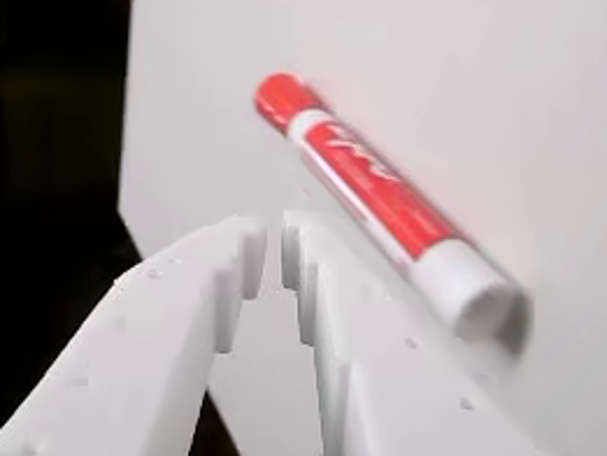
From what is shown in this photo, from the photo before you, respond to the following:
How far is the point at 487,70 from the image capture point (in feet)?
0.643

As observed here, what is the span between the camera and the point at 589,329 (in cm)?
18.3

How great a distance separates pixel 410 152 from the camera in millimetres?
229

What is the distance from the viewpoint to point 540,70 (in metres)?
0.183

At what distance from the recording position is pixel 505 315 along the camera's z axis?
8.07 inches

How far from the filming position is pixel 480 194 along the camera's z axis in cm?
20.6

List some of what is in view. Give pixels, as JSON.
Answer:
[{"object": "red marker", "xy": [391, 205]}]

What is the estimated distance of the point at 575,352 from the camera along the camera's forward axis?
0.616ft
